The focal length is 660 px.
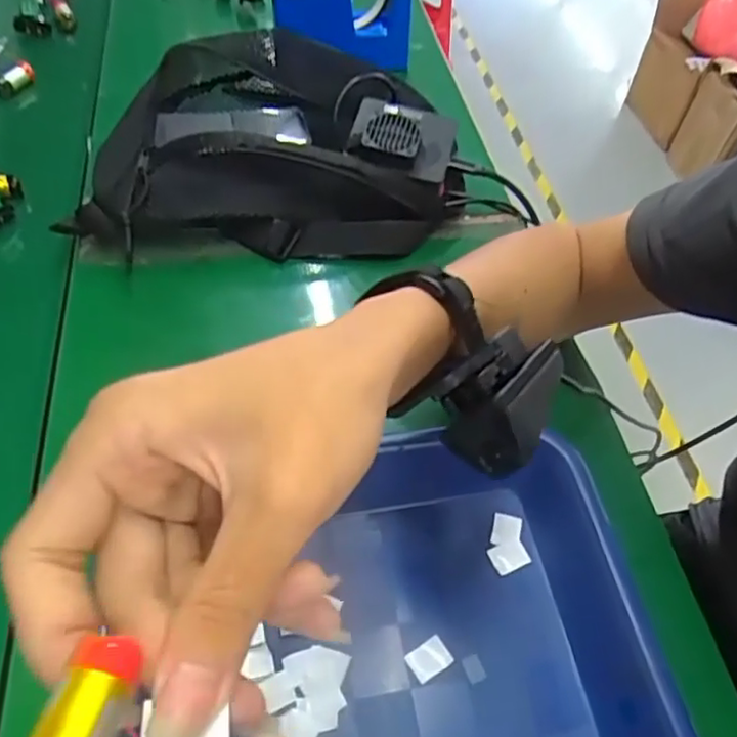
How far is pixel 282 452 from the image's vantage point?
175 millimetres

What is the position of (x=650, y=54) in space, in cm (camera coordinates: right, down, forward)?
(86.2, -95.8, 197.8)

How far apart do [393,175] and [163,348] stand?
0.673ft

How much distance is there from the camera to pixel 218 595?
162 mm

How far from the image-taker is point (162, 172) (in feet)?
1.543

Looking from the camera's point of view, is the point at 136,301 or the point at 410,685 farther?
the point at 136,301

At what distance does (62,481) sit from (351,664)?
19.5 centimetres

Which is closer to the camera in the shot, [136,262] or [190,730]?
[190,730]

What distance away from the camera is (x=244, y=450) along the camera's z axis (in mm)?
177

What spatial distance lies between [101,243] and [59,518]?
376 mm

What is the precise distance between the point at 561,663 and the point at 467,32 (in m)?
2.746

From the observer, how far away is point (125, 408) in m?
0.172

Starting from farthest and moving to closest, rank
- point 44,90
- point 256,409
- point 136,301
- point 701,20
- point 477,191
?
point 701,20 → point 44,90 → point 477,191 → point 136,301 → point 256,409

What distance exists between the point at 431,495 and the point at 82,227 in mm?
320

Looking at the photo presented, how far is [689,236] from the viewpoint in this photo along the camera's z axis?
0.990 ft

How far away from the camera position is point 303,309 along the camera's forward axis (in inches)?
18.13

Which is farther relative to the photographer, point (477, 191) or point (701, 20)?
point (701, 20)

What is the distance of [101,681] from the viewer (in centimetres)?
13.8

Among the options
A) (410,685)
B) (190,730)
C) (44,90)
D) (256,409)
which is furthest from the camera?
(44,90)

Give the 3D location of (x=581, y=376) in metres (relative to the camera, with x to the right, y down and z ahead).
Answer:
(0.137, 0.005, 0.414)

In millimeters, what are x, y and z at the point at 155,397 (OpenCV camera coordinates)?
(-56, 8, 174)

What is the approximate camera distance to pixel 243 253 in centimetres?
49.8

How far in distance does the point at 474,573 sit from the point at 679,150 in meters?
1.985
